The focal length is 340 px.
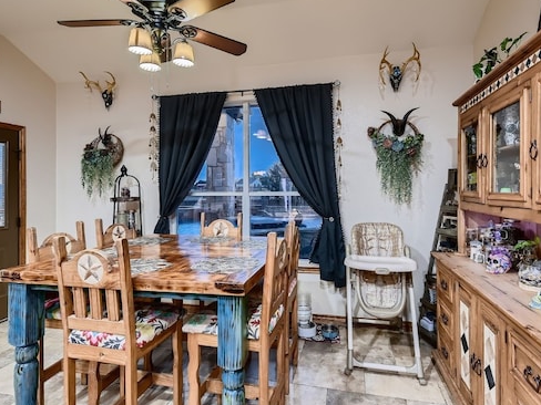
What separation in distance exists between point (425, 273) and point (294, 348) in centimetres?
160

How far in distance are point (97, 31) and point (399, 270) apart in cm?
379

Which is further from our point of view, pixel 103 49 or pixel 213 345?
pixel 103 49

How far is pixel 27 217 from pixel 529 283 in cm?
475

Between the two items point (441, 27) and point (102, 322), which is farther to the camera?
point (441, 27)

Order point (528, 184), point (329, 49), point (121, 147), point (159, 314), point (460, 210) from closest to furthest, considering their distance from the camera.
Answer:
point (528, 184), point (159, 314), point (460, 210), point (329, 49), point (121, 147)

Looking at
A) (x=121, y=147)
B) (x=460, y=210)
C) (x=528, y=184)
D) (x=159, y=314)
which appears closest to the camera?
(x=528, y=184)

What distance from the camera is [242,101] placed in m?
3.87

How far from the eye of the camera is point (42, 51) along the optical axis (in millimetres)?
3884

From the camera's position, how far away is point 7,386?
2506mm

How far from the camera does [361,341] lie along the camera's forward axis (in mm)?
3219

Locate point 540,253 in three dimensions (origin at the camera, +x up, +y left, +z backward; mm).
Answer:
(-315, -1657, -2107)

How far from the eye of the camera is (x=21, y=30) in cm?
358

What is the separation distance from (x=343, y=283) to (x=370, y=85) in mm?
2056

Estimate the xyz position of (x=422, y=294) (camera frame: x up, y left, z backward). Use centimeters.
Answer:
(-91, -151, -341)

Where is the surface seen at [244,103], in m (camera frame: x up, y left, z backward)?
(1.14, 0.30, -3.88)

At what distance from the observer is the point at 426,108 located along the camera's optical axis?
3.37 metres

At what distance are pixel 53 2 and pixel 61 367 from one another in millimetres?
3114

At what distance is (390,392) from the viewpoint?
2.43 meters

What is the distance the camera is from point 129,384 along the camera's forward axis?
1.72 meters

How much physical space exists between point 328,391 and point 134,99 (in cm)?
375

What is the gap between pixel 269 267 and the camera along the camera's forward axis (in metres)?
1.78

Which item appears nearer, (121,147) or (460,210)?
(460,210)
